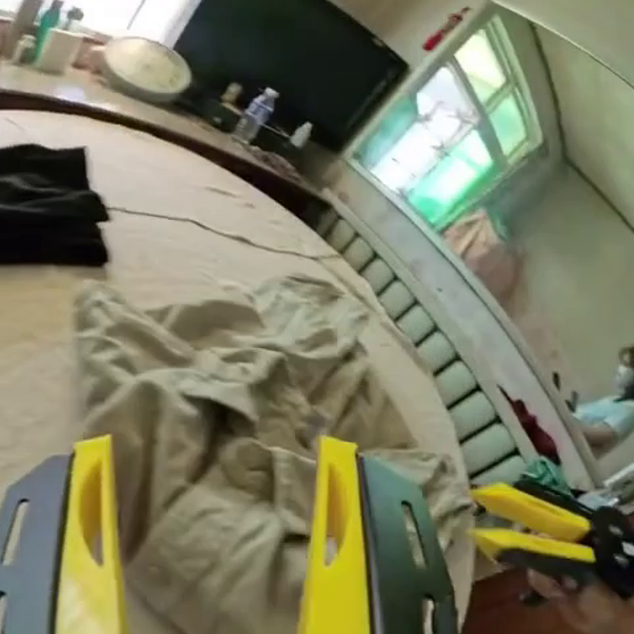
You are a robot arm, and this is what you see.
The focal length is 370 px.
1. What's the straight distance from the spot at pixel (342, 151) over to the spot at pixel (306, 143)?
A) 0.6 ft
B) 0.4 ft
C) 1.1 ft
A
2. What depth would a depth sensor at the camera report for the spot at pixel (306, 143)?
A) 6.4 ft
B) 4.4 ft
A
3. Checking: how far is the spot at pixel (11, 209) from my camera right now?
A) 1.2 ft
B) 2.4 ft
A
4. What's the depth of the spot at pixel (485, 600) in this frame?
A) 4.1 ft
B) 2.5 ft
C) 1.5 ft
A
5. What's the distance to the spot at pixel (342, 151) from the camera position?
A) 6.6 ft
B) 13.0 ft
A
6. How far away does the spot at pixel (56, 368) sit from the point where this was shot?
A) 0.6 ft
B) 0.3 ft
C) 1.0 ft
C
